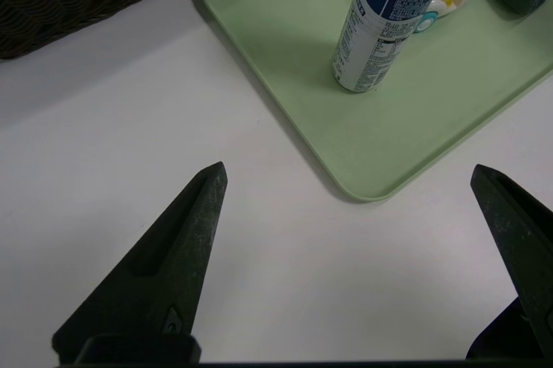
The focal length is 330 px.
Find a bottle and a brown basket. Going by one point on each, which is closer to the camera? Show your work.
Bottle: pixel (383, 21), depth ≈ 21.1 cm
Brown basket: pixel (35, 21), depth ≈ 23.8 cm
Comparison: 21.1 < 23.8
Closer to the camera: bottle
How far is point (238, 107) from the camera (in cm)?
28.6
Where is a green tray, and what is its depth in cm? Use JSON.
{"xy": [380, 132], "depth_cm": 30.2}
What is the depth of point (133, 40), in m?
0.28
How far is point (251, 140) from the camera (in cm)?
28.2
